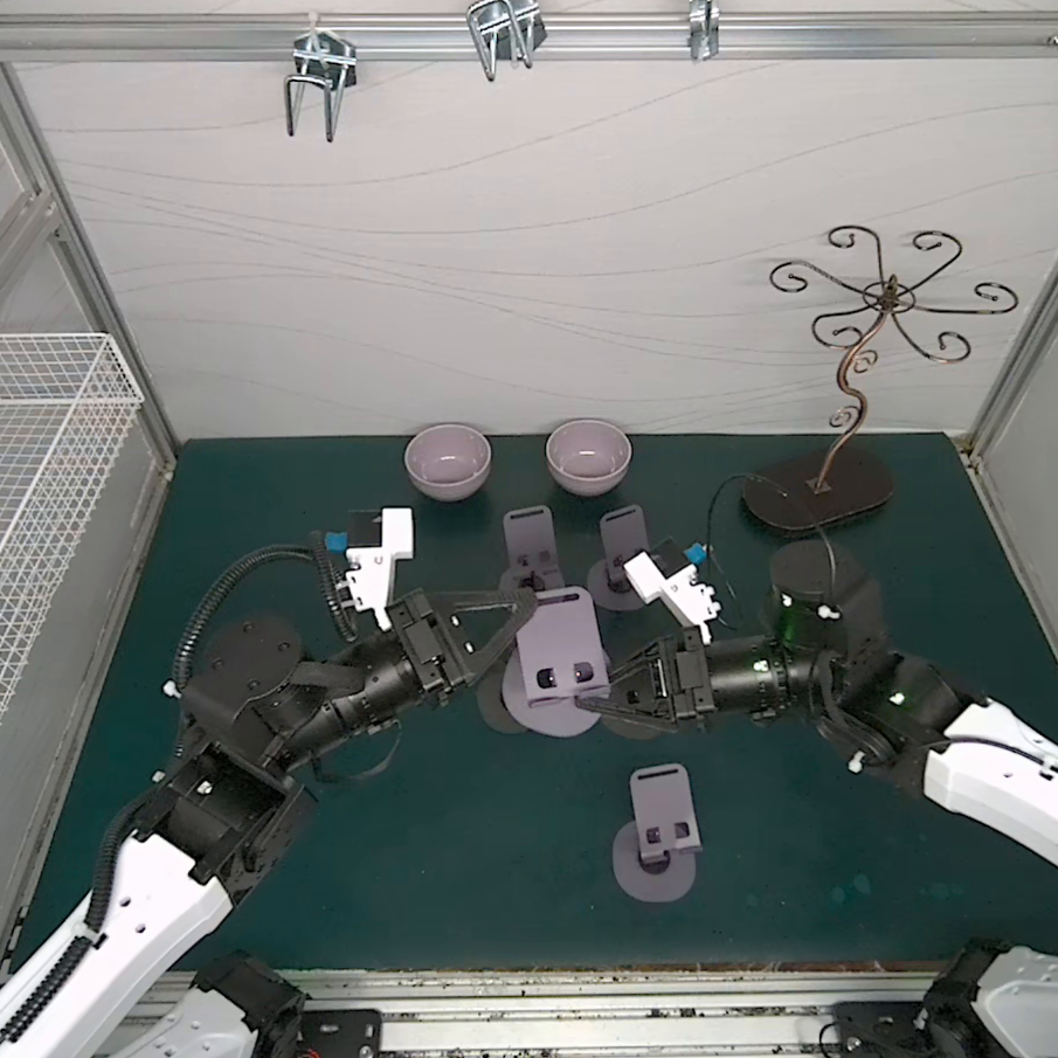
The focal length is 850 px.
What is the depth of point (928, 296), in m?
0.947
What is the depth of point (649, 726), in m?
0.650
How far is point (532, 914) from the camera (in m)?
0.841
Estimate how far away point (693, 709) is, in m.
0.597
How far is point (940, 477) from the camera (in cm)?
121.1
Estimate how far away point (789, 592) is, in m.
0.580
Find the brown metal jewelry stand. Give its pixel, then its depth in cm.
(801, 493), 116.5 cm
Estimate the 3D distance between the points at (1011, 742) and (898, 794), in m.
0.084
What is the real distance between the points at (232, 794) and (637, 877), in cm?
46.9
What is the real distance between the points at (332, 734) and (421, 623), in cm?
9.3
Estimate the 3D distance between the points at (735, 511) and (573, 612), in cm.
62.7
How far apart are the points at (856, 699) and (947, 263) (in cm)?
61.3
